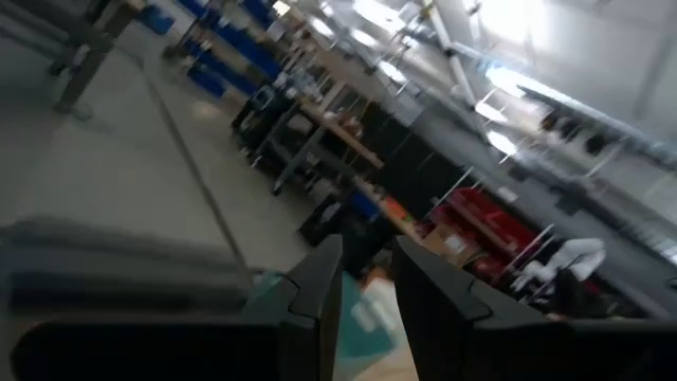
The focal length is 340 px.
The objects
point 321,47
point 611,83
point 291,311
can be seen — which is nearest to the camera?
point 291,311

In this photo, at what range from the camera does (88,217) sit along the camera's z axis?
159.1 centimetres

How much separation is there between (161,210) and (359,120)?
10.386 ft

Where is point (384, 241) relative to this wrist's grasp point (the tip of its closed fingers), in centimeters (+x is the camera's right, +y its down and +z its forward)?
(41.9, 45.2, 326.5)

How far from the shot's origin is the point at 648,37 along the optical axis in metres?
3.03

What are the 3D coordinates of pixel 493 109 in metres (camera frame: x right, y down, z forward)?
(2.034, -1.124, 4.545)

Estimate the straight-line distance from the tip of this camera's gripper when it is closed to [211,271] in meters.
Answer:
0.28

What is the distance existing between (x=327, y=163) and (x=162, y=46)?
3240mm

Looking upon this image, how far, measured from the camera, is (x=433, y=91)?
4.94m

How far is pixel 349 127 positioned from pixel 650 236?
12.151 feet

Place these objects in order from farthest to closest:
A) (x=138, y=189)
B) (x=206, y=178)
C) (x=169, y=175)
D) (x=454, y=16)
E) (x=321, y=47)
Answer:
(x=321, y=47), (x=454, y=16), (x=206, y=178), (x=169, y=175), (x=138, y=189)

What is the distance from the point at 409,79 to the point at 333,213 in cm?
276.6

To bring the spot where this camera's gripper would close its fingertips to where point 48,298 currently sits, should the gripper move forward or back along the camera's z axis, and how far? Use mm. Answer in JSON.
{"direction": "forward", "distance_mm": 153}

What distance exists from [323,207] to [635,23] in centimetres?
328.7

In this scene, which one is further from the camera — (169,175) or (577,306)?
(169,175)

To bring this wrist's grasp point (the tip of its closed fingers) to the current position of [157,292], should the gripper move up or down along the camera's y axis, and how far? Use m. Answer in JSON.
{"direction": "down", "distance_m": 0.076}

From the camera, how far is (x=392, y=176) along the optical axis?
457.7 centimetres

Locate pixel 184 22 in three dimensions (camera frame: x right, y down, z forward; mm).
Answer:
(-2206, -2416, 4793)

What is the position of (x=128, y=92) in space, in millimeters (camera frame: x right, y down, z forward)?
(-2021, -964, 3230)

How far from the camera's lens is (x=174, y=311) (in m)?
0.35

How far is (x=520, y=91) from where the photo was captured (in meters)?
4.21

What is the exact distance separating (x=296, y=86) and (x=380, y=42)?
152.9cm

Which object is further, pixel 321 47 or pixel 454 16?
pixel 321 47

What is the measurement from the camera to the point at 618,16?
3060mm

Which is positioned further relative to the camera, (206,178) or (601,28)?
(601,28)

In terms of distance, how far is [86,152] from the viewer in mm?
1988

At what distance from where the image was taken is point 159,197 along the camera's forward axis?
7.134 ft
